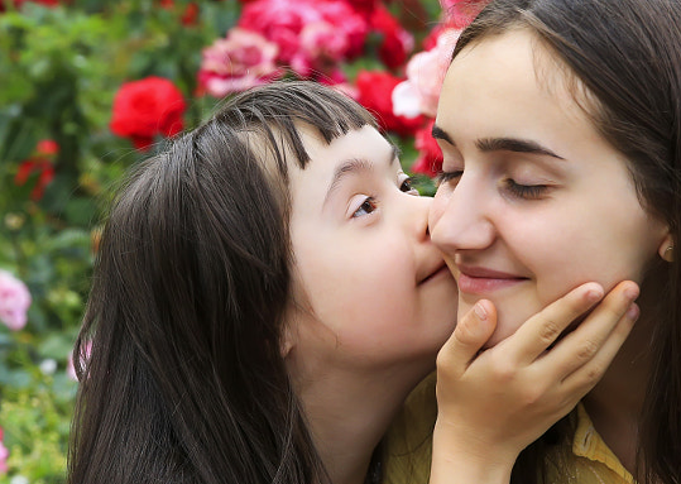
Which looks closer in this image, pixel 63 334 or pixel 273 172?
pixel 273 172

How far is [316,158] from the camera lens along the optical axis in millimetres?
1573

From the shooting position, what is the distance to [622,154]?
121 cm

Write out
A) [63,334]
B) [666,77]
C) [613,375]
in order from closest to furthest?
[666,77]
[613,375]
[63,334]

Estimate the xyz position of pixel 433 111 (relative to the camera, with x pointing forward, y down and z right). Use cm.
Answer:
(184, -21, 15)

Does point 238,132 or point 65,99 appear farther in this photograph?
point 65,99

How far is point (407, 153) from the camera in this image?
2228 mm

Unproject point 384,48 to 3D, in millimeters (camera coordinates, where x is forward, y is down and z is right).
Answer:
(2545, -427, 99)

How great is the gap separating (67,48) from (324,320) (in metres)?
1.51

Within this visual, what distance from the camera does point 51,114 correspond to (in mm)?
2921

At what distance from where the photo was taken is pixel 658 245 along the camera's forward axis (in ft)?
4.17

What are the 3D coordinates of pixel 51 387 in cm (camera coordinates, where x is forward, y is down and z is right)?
(237, 29, -58)

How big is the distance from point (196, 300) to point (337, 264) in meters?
0.21

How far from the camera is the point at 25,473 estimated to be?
2.18 m

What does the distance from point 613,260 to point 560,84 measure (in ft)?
0.66

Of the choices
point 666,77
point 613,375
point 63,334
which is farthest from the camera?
point 63,334

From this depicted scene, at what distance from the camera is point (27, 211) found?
3.00 metres

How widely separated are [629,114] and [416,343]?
0.46 metres

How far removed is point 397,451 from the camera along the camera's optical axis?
1.73 metres

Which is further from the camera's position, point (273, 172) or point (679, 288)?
point (273, 172)

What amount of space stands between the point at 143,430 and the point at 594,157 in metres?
0.74

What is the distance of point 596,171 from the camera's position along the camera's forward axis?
1212mm

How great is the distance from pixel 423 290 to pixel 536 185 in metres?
0.32
